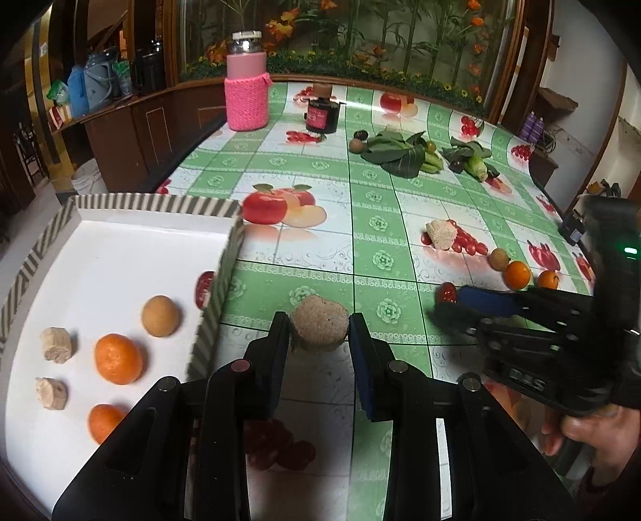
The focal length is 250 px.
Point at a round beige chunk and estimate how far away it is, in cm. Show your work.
Location: (319, 330)
Edges: (291, 323), (348, 323)
Size in the image = 348 − 291 = 57 px
Physical size ≈ 2.7 cm
Depth = focal length × physical size / size in the image = 250 × 2.7 / 57 = 11.8 cm
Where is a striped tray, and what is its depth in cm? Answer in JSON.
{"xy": [160, 202], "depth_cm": 18.6}
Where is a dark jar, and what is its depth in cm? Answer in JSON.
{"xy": [323, 112], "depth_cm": 36.9}
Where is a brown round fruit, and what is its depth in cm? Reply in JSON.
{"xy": [160, 316], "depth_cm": 13.1}
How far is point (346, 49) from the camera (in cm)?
88.8
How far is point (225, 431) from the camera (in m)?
0.05
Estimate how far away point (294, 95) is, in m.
0.47
